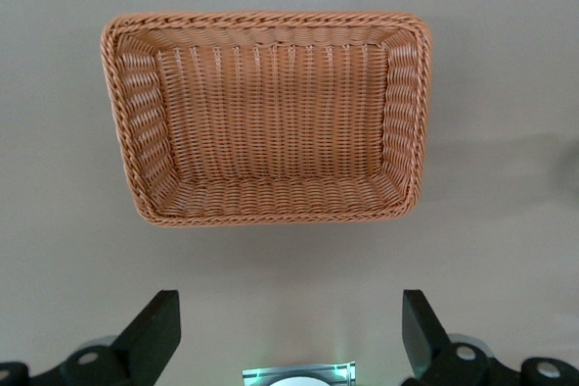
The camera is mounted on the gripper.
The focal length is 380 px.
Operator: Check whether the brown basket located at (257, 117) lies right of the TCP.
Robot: no
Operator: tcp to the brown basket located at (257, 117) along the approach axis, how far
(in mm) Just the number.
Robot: 319
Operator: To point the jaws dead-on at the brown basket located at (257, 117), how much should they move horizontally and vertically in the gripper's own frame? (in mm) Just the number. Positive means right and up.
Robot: -63, 82
